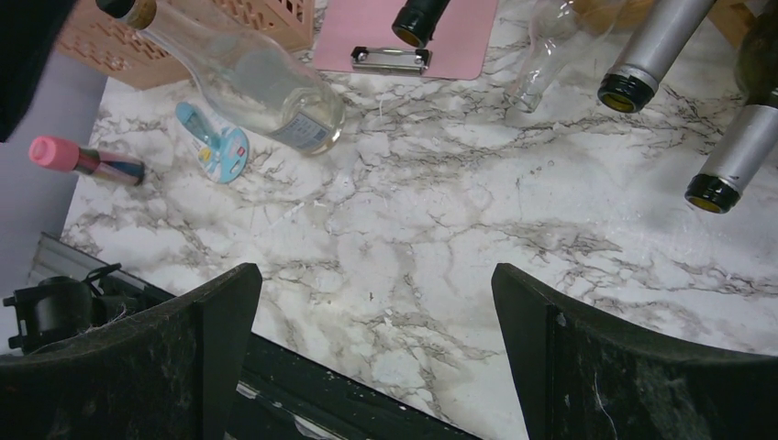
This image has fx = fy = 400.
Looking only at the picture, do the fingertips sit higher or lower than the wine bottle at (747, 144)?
Lower.

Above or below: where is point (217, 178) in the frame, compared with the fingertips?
Above.

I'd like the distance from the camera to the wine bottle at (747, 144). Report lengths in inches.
9.9 inches.

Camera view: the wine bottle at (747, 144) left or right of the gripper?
Right.

